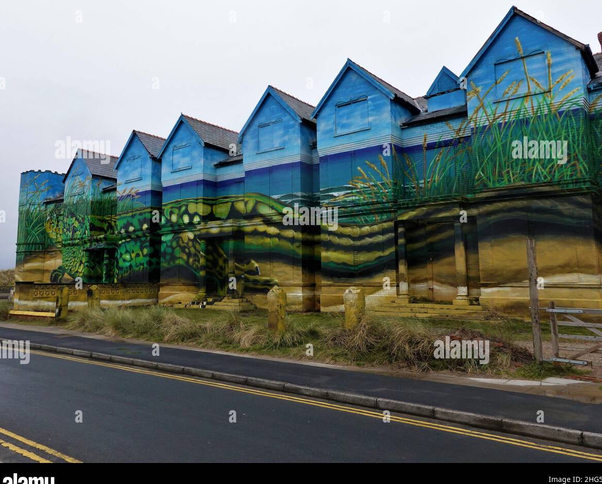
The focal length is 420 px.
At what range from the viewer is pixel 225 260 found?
27134mm

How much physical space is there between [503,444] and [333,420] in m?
2.45

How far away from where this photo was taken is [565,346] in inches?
454

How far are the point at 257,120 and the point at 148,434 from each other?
852 inches

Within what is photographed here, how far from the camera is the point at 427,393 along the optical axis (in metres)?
7.72

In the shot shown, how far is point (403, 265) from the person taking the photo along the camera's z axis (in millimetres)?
19462

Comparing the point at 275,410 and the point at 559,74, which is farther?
the point at 559,74

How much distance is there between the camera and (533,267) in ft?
30.0

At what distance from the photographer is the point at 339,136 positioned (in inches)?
853

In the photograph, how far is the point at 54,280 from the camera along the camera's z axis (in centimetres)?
3716

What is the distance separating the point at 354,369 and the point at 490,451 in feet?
16.3

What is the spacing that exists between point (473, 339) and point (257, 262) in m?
15.6

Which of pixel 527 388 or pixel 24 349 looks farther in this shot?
pixel 24 349

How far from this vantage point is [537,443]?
5.58 m

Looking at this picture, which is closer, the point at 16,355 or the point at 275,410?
the point at 275,410

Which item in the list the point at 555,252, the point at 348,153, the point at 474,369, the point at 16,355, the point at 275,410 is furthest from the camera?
the point at 348,153

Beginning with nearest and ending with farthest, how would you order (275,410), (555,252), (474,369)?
1. (275,410)
2. (474,369)
3. (555,252)

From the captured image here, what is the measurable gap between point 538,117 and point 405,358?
483 inches

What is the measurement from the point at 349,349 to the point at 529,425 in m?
5.63

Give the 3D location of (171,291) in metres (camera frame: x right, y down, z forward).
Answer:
(-8.50, 3.27, 27.41)

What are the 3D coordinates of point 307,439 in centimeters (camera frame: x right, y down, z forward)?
(9, 267, 564)

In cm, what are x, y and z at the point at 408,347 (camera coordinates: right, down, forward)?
(265, 260, 1014)
